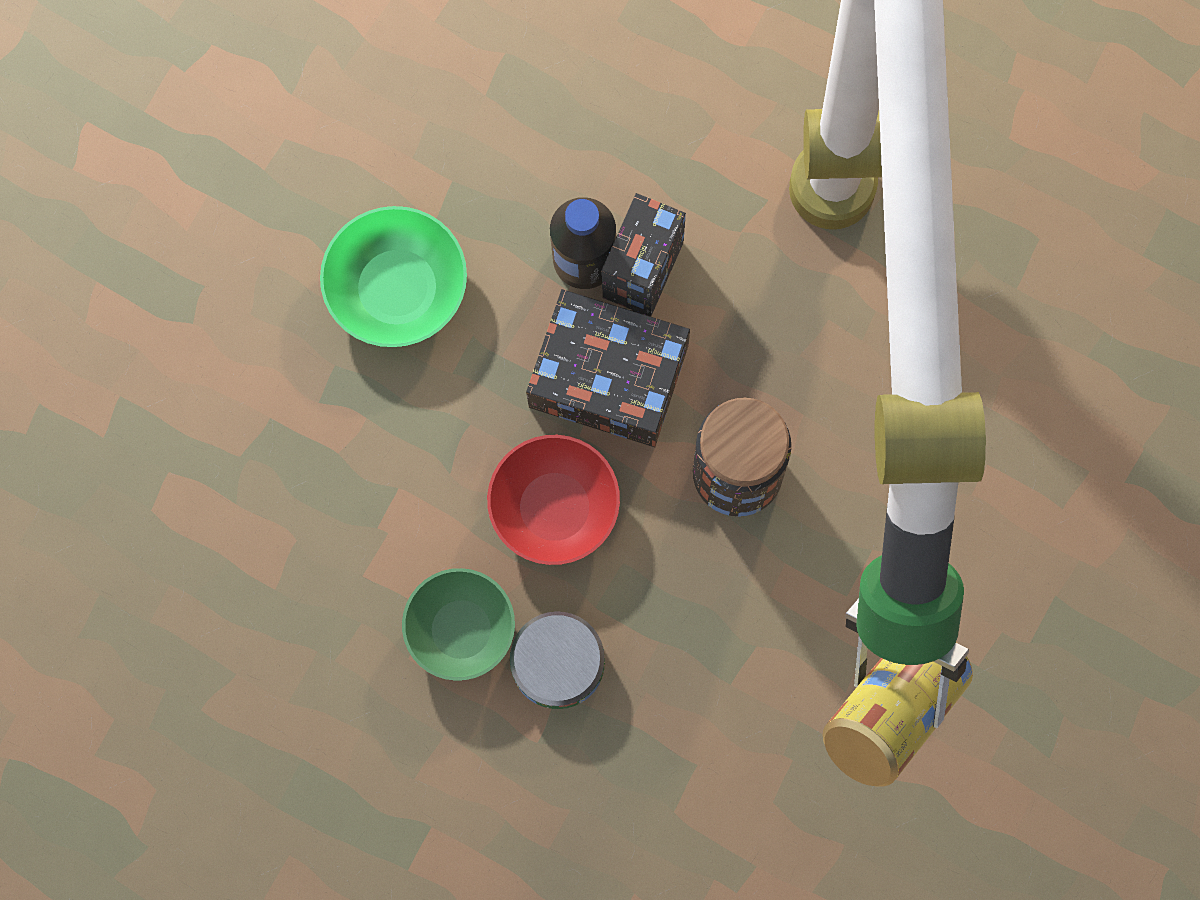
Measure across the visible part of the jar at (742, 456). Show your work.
Actual size ~ 8.0 cm
Edges: (695, 450), (787, 463)
Size in the image = sqrt((787 - 695)**2 + (463 - 450)**2) = 93 px
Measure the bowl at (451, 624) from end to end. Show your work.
Actual size ~ 10.1 cm
Edges: (402, 624), (514, 624)
Size in the image = 514 - 402 = 112 px
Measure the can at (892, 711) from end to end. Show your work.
Actual size ~ 10.7 cm
Edges: (845, 772), (931, 662)
Size in the image = sqrt((931 - 845)**2 + (772 - 662)**2) = 140 px
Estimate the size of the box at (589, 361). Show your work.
Actual size ~ 12.6 cm
Edges: (542, 347), (674, 388)
Size in the image = sqrt((674 - 542)**2 + (388 - 347)**2) = 138 px
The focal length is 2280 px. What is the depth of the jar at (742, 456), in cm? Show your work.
Depth = focal length * actual size / size in the image = 2280 * 8.0 / 93 = 196.1 cm
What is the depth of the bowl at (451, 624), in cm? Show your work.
Depth = focal length * actual size / size in the image = 2280 * 10.1 / 112 = 205.6 cm
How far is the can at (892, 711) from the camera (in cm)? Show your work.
Depth = focal length * actual size / size in the image = 2280 * 10.7 / 140 = 174.3 cm
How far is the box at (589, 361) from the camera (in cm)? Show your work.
Depth = focal length * actual size / size in the image = 2280 * 12.6 / 138 = 208.2 cm
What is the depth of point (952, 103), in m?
2.188
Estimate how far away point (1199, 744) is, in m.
2.051
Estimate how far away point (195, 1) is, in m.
2.221
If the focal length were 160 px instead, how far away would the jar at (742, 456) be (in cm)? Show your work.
Depth = focal length * actual size / size in the image = 160 * 8.0 / 93 = 13.8 cm
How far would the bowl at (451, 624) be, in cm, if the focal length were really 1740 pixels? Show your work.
Depth = focal length * actual size / size in the image = 1740 * 10.1 / 112 = 156.9 cm
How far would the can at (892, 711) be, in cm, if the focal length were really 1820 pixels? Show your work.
Depth = focal length * actual size / size in the image = 1820 * 10.7 / 140 = 139.1 cm
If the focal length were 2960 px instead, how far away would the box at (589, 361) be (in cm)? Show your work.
Depth = focal length * actual size / size in the image = 2960 * 12.6 / 138 = 270.3 cm
